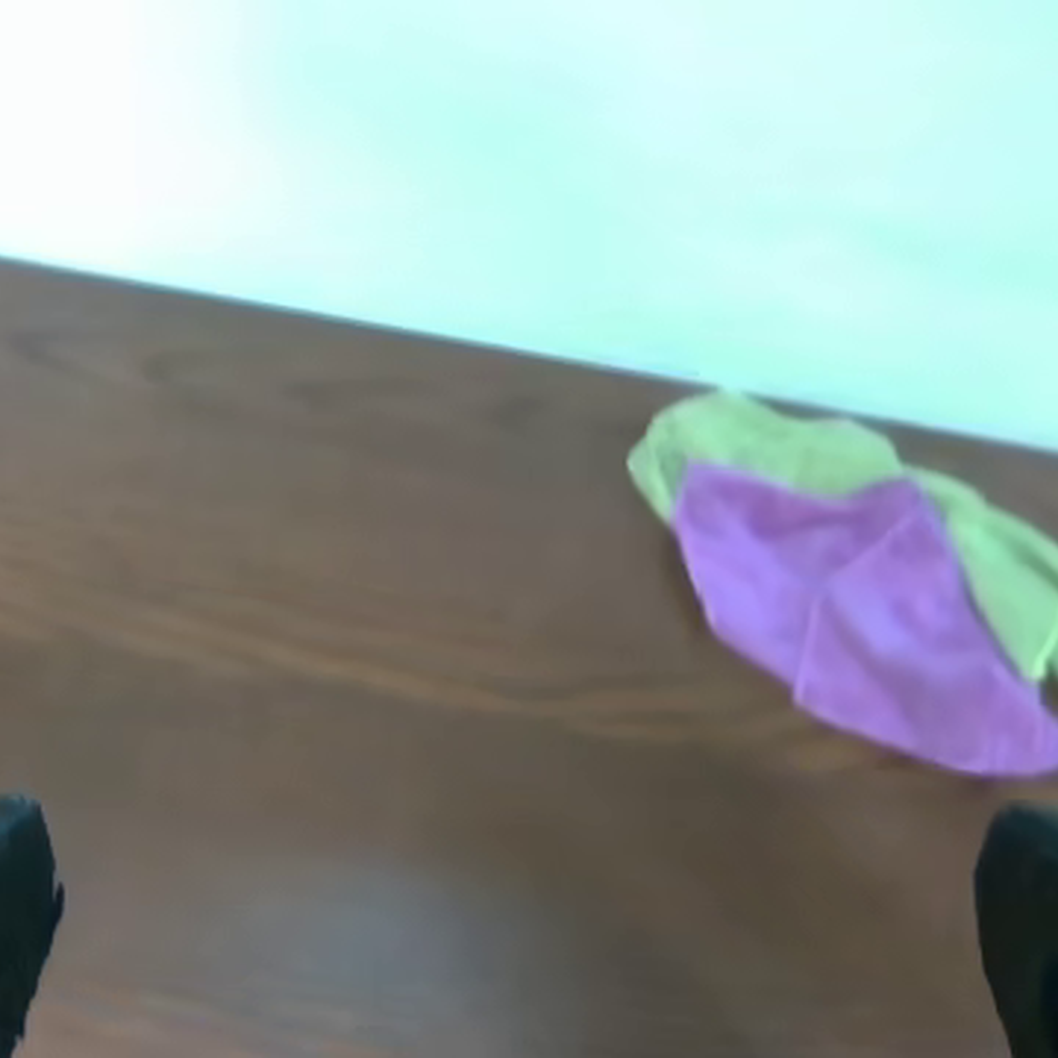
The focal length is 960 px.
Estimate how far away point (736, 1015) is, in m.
0.383
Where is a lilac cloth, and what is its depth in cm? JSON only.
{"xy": [827, 574], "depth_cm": 55.8}
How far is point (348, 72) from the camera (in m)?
0.650
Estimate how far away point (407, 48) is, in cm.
64.0
